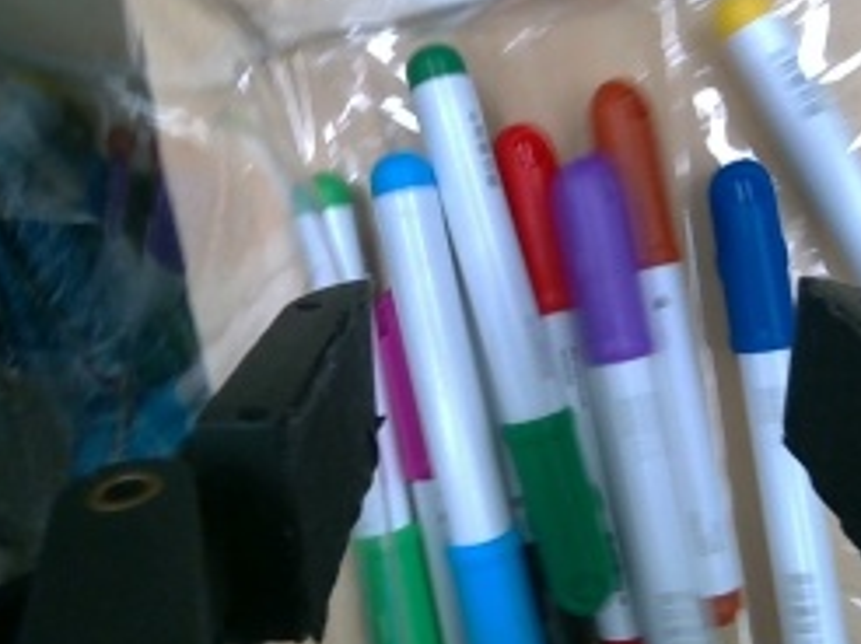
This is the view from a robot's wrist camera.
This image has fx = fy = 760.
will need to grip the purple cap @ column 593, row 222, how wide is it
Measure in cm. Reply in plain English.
A grasp on the purple cap @ column 593, row 222 requires a jaw opening of about 1.4 cm.
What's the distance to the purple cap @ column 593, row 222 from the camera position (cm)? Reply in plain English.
Along the camera's viewing axis, the purple cap @ column 593, row 222 is 17.4 cm out.
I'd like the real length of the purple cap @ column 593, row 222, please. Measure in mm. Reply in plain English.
In real life, the purple cap @ column 593, row 222 is about 47 mm long.
